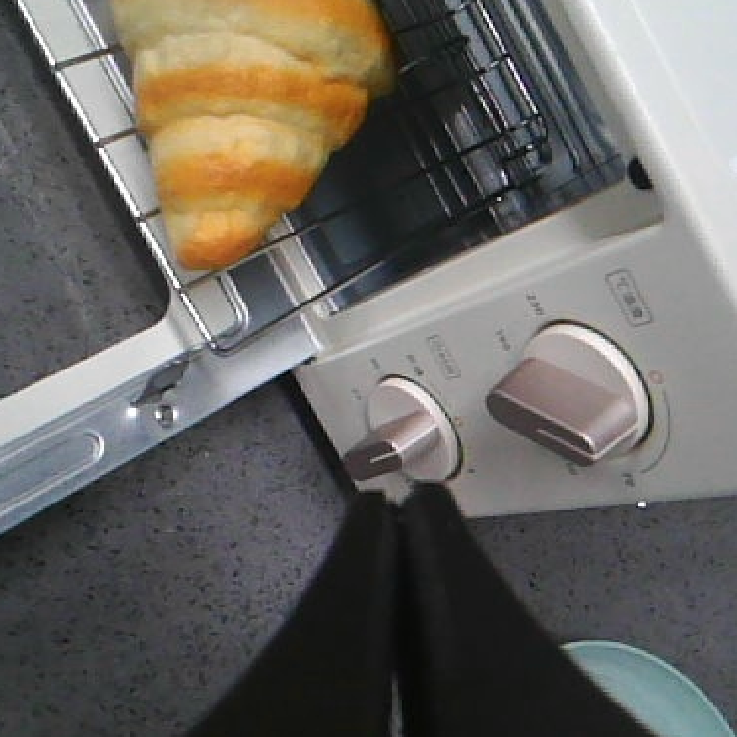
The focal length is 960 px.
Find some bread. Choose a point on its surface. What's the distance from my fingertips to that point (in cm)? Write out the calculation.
Where the fingertips would meet: pixel (411, 562), depth ~ 11.7 cm
Bread: pixel (251, 26), depth ~ 25.4 cm
Forward = object depth - fingertip depth = 25.4 - 11.7 = 13.7 cm
Right of the fingertips ~ -4.1 cm
Down from the fingertips ~ -10.4 cm
Distance = sqrt(forward**2 + right**2 + down**2) = sqrt(13.7**2 + (-4.1)**2 + (-10.4)**2) = 17.7 cm
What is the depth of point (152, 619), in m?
0.316
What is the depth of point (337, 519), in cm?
36.4
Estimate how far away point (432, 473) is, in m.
0.298
